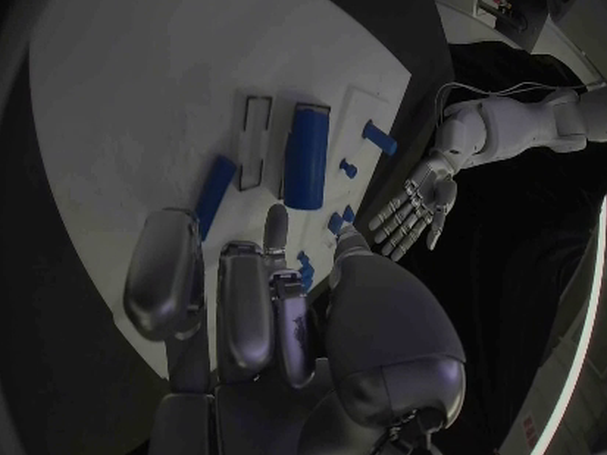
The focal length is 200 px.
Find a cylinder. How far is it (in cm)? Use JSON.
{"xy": [309, 151], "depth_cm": 13.5}
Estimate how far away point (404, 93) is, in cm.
26.7
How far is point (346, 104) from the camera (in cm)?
18.0
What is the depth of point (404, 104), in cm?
29.3
